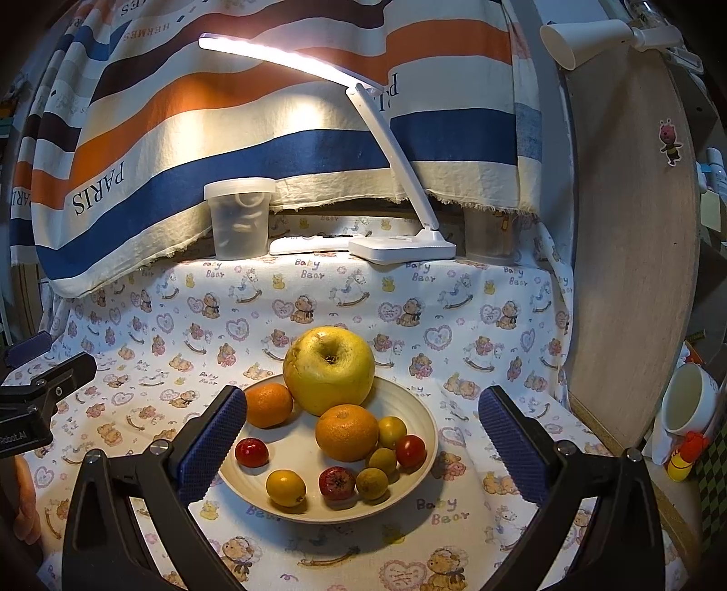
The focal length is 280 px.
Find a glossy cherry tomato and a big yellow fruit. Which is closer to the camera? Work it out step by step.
Glossy cherry tomato: pixel (251, 452), depth ≈ 18.8 cm
Big yellow fruit: pixel (329, 366), depth ≈ 24.0 cm
Comparison: 18.8 < 24.0
Closer: glossy cherry tomato
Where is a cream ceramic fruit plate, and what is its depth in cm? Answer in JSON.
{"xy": [291, 444], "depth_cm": 22.4}
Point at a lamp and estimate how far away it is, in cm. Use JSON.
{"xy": [427, 245], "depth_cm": 33.3}
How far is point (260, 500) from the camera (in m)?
0.154
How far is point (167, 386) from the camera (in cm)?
28.7
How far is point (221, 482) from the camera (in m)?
0.171
